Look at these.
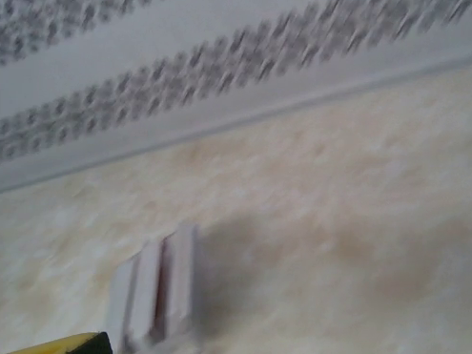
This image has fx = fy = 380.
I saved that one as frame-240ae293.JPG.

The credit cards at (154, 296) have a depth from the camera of 28 centimetres.
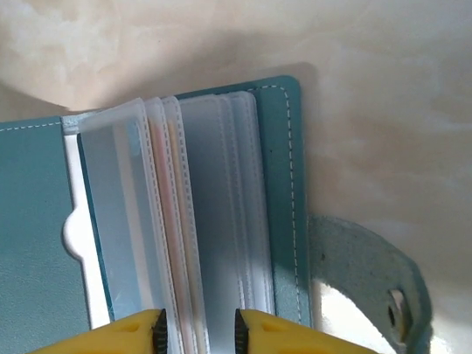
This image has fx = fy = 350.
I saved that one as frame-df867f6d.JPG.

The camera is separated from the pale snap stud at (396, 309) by 10 centimetres.
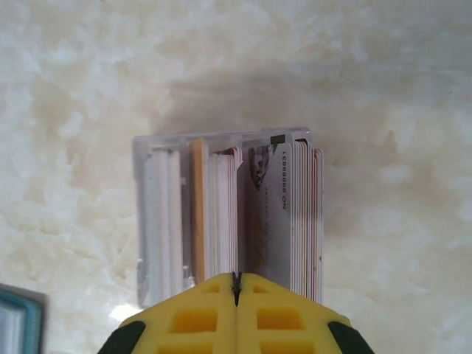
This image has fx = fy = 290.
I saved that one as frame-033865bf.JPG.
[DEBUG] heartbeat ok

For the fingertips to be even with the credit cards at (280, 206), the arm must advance 4 centimetres.
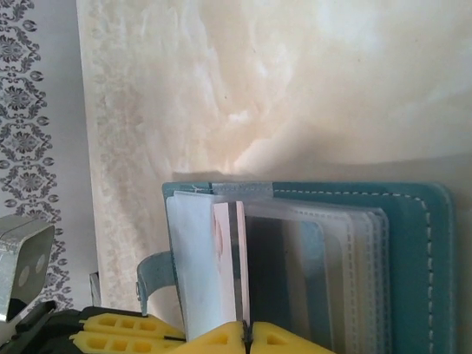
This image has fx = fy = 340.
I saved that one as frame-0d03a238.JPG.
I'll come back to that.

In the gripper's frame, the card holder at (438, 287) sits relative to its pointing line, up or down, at 3 centimetres up.
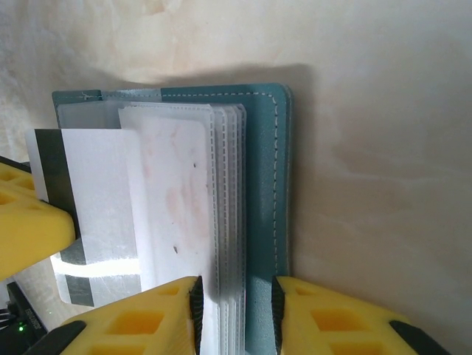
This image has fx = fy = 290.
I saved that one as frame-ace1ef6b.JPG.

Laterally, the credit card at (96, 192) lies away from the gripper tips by 6 centimetres left.
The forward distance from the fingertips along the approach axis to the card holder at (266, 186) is 1 centimetre.
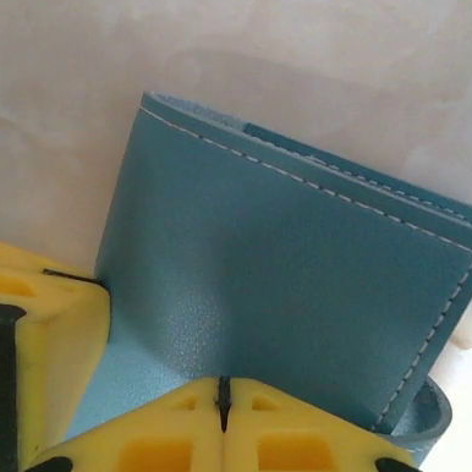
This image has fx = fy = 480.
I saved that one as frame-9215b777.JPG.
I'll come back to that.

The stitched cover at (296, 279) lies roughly 3 centimetres from the fingertips.
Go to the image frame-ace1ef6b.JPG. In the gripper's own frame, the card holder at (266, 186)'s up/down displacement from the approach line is 3 centimetres up.
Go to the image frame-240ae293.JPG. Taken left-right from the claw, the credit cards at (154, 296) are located 10 centimetres left.
